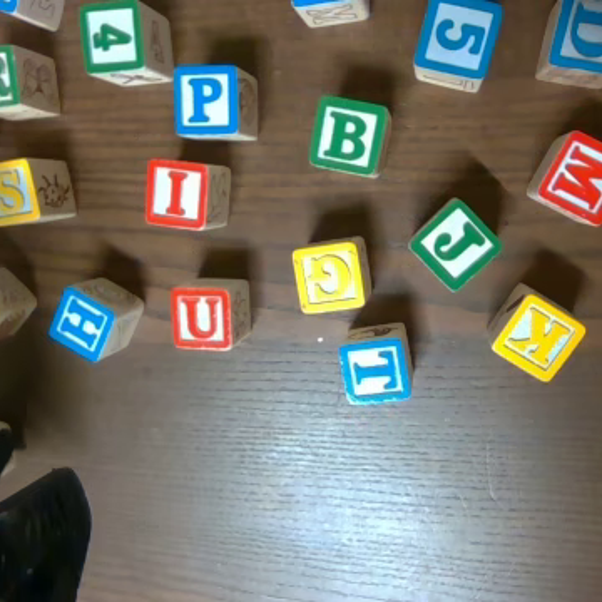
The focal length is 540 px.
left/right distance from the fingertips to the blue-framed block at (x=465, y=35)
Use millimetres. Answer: Approximately 49 millimetres right.
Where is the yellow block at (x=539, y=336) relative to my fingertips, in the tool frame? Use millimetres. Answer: Go 85 millimetres right, 43 millimetres down and 138 millimetres forward.
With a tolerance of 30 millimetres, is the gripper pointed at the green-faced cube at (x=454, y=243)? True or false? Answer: False.
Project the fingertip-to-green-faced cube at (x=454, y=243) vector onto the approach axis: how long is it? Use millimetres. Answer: 154 millimetres from the fingertips.
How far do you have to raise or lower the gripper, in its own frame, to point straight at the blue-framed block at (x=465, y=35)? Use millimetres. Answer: Go 77 millimetres up.
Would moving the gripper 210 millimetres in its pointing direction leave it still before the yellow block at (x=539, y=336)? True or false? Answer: False.
